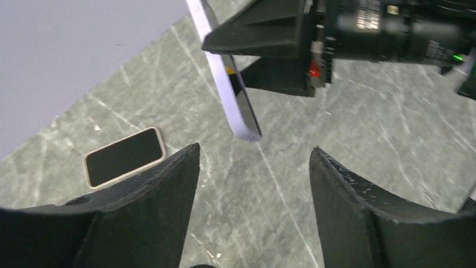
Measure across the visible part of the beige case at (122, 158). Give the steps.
True size ≈ 15.5 cm
Edge pixels: (85, 174), (162, 142)
Size in pixels = √((162 − 85)² + (174 − 142)²) = 83 px
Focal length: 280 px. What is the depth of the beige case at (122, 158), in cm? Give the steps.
Depth = focal length × true size / size in pixels = 280 × 15.5 / 83 = 52.3 cm
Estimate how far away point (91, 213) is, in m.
0.058
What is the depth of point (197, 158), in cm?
14.5
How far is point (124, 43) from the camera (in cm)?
60.8
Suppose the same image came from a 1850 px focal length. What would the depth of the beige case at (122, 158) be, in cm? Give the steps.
Depth = focal length × true size / size in pixels = 1850 × 15.5 / 83 = 345.5 cm
